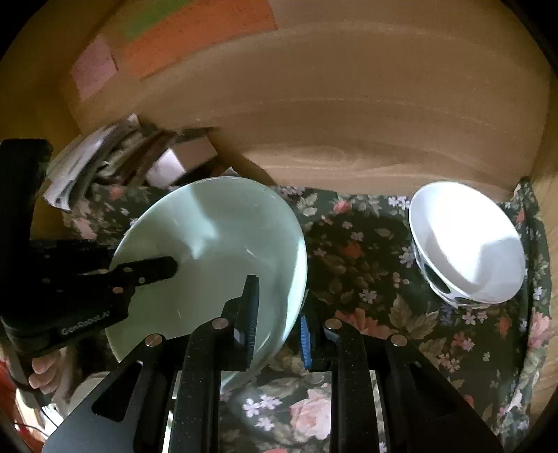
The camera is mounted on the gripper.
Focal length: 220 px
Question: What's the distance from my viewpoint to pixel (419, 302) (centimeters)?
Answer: 15.0 centimetres

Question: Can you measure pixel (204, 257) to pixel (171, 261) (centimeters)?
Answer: 2.9 centimetres

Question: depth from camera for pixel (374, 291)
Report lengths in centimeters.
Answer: 17.0 centimetres

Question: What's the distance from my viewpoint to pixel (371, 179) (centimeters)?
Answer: 23.2 centimetres

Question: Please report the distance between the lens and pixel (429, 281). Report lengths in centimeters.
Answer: 14.7 centimetres

